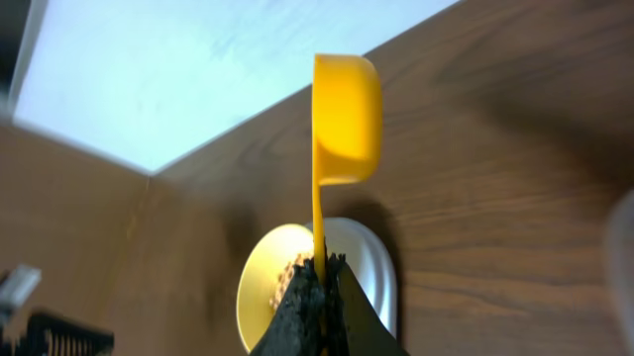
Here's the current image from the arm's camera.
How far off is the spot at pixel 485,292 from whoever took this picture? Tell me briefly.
That's 0.248 m.
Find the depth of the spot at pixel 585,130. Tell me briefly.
Somewhere near 0.245 m.
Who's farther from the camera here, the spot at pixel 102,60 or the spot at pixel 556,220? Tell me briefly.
The spot at pixel 102,60 is deeper.
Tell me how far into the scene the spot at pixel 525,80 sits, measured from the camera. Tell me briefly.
Close to 0.293 m.
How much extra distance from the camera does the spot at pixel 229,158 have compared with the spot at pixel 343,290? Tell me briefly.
0.585 m.
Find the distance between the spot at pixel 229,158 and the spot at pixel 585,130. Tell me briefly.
~0.564 m
